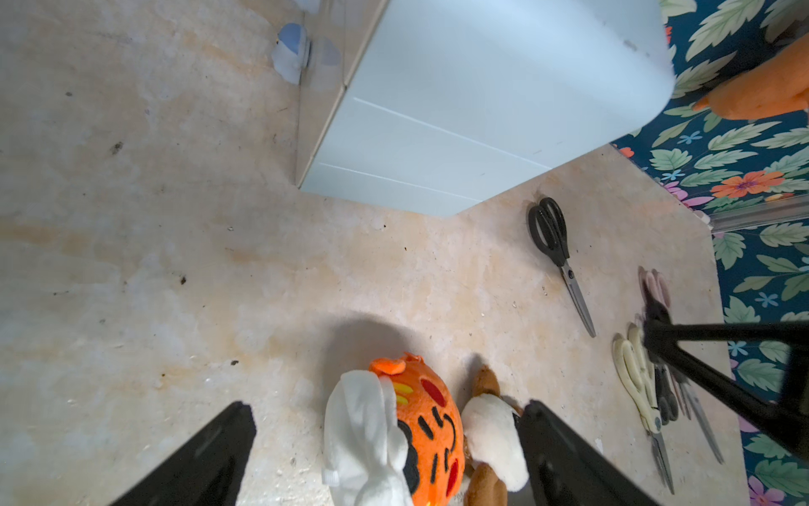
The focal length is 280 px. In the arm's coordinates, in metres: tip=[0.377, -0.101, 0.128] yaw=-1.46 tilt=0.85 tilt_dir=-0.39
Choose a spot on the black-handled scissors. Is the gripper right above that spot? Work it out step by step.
Black-handled scissors: pixel (546, 218)
Going straight down, the gripper lands at: (312, 373)
Offset right in the image: about 0.256 m
Offset up in the image: about 0.145 m
Image right, in the arm's axes = (cos(yaw), sin(yaw)) = (cos(-1.46), sin(-1.46)) = (0.111, -0.994)
Image up, in the arm's axes = (-sin(yaw), cos(yaw)) = (0.994, 0.111)
Move = offset right * image right + offset up * image up = 0.256 * (0.111, -0.994) + 0.145 * (0.994, 0.111) = (0.173, -0.238) m
Goal = tip + move = (0.377, -0.101) + (0.173, -0.238) = (0.550, -0.339) m
Length of the move = sqrt(0.173^2 + (-0.238)^2) = 0.294 m
Lined up (within 0.02 m)? 0.294 >= 0.02, so no
